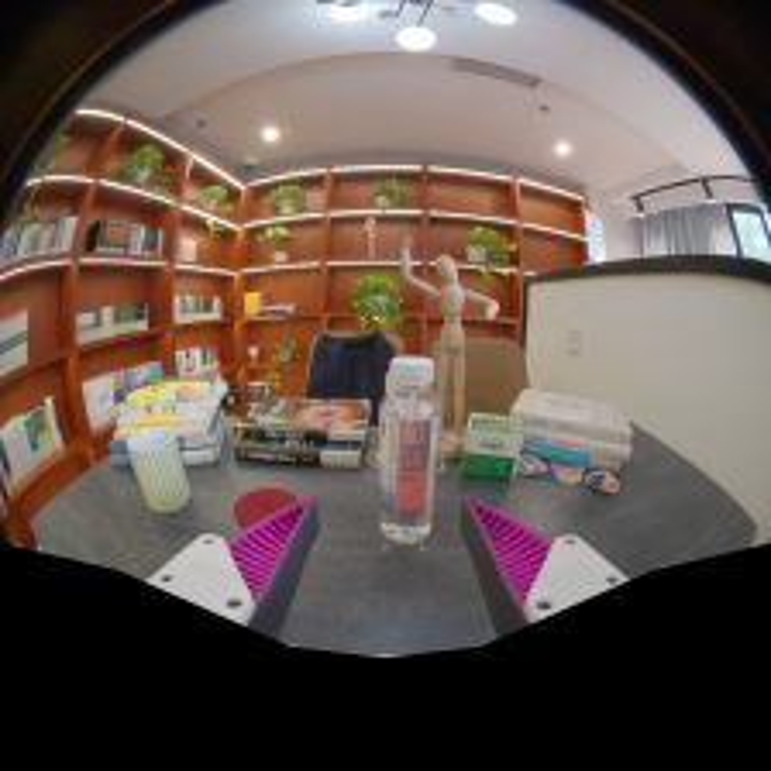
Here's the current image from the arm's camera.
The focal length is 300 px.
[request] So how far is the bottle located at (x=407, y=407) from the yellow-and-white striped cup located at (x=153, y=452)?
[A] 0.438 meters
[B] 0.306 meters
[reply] B
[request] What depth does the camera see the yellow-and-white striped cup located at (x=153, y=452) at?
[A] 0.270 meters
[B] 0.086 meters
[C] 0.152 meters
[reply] A
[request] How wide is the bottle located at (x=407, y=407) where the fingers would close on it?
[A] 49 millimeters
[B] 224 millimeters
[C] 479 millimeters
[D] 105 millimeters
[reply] A
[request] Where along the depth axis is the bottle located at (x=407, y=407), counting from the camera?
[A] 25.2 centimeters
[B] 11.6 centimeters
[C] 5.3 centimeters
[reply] A
